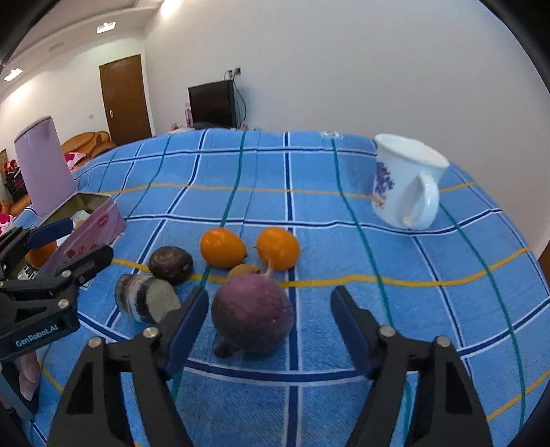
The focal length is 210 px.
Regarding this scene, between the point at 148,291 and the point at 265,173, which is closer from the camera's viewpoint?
the point at 148,291

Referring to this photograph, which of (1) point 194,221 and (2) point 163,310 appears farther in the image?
(1) point 194,221

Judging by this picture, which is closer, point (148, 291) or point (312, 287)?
point (148, 291)

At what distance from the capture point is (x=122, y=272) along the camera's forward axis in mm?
178

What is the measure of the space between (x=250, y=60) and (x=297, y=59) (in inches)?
18.95

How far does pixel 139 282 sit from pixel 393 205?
0.263m

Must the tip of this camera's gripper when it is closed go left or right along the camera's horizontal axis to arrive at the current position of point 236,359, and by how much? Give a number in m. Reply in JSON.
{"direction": "left", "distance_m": 0.023}

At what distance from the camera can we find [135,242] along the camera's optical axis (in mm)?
213

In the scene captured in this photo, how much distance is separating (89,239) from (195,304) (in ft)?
0.666

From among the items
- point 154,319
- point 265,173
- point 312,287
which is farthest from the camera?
point 265,173

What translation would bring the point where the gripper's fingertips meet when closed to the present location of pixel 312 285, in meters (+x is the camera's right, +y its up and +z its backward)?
(0.034, -0.004, -0.036)

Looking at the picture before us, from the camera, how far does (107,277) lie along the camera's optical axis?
17.2 cm

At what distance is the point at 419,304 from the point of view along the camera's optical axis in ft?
0.469

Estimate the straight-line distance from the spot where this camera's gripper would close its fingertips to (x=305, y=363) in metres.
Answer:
0.054

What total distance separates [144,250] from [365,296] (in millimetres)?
219

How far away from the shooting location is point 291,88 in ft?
3.936

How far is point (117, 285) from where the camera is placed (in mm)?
127

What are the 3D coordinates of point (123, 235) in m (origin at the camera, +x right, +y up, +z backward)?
(-0.187, 0.001, -0.226)

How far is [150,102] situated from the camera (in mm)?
3069

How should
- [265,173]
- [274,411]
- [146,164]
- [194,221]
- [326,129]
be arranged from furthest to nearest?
1. [326,129]
2. [146,164]
3. [265,173]
4. [194,221]
5. [274,411]

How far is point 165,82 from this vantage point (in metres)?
2.328

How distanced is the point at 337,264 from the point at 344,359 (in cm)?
8.4

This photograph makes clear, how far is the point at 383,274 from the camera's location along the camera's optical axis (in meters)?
0.166

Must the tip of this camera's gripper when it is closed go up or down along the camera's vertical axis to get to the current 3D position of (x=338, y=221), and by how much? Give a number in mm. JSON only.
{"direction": "up", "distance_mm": 53}

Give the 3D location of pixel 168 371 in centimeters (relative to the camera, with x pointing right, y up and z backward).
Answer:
(-3.5, -4.7, -5.6)

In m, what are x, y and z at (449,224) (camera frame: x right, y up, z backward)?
(0.241, 0.014, -0.204)

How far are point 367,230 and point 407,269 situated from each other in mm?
63
